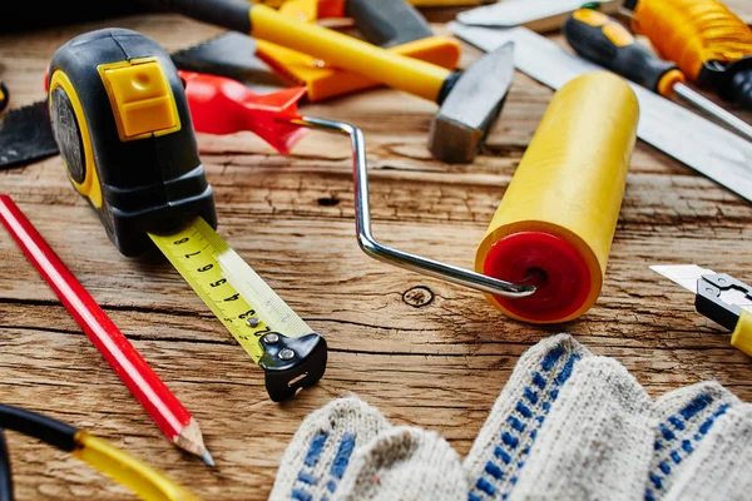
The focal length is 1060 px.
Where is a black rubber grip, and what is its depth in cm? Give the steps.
Location: (616, 54)
Opposite edges: (563, 26), (662, 77)
Apparent size = sqrt((662 - 563)^2 + (77 - 26)^2) = 111 px
Real size ≈ 6.1 cm
Distance = focal length * real size / apparent size = 1060 * 6.1 / 111 = 58.3 cm
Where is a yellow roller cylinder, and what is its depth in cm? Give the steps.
Location: (565, 202)
Opposite edges: (523, 320), (608, 74)
Apparent size = sqrt((608 - 523)^2 + (320 - 74)^2) = 260 px
Real size ≈ 9.9 cm
Distance = focal length * real size / apparent size = 1060 * 9.9 / 260 = 40.4 cm
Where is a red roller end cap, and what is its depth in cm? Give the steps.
Location: (540, 273)
Opposite edges: (491, 246), (584, 302)
Apparent size = sqrt((584 - 491)^2 + (302 - 246)^2) = 109 px
Real size ≈ 4.0 cm
Distance = focal length * real size / apparent size = 1060 * 4.0 / 109 = 38.9 cm
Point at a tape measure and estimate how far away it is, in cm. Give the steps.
Location: (167, 192)
Opposite edges: (67, 44), (295, 392)
Apparent size = sqrt((295 - 67)^2 + (392 - 44)^2) = 416 px
Real size ≈ 15.9 cm
Distance = focal length * real size / apparent size = 1060 * 15.9 / 416 = 40.5 cm
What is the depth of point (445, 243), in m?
0.459
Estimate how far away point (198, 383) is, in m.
0.390
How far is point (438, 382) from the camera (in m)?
0.393
